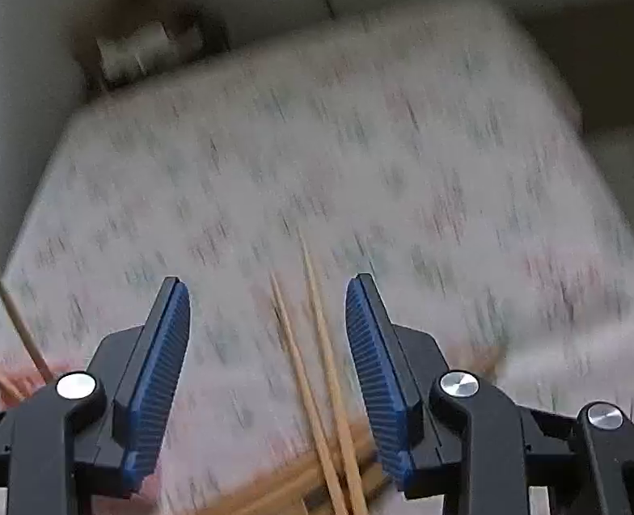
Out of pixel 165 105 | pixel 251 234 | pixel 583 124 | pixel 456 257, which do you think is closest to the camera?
pixel 456 257

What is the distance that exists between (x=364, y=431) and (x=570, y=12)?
3.124ft

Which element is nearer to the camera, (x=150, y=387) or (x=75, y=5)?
(x=150, y=387)

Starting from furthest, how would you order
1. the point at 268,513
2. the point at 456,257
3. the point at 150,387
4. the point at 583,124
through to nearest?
1. the point at 583,124
2. the point at 456,257
3. the point at 268,513
4. the point at 150,387

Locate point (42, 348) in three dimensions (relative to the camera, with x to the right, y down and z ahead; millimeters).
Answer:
(-256, 96, 420)

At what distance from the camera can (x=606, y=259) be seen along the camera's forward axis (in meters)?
0.295

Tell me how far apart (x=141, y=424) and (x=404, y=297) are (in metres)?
0.279

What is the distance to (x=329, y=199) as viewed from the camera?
40.8 cm

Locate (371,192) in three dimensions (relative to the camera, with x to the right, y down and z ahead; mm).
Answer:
(44, -51, 396)

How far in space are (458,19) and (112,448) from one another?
516 millimetres

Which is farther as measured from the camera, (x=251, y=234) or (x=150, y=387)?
(x=251, y=234)

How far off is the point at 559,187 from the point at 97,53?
0.767 m

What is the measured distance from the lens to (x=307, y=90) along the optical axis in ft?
1.600

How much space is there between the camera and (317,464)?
29.5cm

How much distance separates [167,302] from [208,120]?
45.1 cm

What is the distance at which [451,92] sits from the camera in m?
0.421

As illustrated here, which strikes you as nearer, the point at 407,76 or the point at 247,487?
the point at 247,487

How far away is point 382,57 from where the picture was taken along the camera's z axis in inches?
18.66

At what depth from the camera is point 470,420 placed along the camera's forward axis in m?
0.074

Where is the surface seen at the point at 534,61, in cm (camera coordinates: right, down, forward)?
(21.6, -18.0, 42.6)

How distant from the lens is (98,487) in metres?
0.066

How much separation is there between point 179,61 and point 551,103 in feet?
1.797

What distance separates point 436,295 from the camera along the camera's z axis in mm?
333
